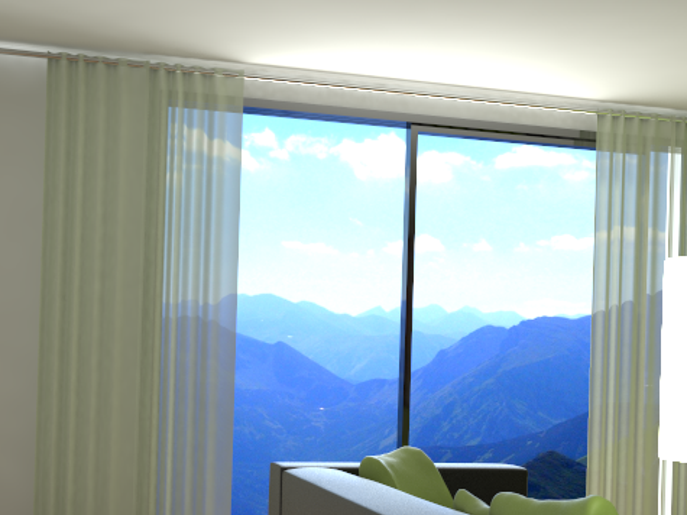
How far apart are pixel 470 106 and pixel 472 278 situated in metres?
6.28

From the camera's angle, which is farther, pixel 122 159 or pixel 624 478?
pixel 624 478

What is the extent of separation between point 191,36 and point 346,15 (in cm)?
95

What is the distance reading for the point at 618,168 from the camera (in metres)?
7.66

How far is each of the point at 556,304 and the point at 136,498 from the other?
24.7 feet

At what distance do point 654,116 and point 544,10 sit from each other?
2.14 metres

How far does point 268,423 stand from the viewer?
13437mm

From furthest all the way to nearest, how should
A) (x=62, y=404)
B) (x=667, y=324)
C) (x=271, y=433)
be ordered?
(x=271, y=433) → (x=62, y=404) → (x=667, y=324)

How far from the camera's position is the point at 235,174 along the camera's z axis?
7.11m

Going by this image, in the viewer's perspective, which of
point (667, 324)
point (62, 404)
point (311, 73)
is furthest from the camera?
point (311, 73)

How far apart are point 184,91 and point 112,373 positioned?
1.56m

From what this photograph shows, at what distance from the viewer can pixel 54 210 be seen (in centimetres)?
690

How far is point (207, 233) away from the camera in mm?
7067

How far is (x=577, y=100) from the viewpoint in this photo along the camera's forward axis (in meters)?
7.66

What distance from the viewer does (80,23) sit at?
6.51 m

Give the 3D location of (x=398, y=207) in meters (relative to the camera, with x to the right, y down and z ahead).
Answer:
(0.59, -0.53, 13.84)

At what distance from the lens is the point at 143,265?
7.00 metres

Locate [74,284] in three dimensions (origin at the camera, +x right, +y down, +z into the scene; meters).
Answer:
(-1.39, 0.15, 6.86)

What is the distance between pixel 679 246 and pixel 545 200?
6041mm

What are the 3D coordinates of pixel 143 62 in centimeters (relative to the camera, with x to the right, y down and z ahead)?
(-105, -102, 705)

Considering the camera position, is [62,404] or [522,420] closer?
[62,404]

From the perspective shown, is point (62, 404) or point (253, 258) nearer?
point (62, 404)

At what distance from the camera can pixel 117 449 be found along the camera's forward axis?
270 inches
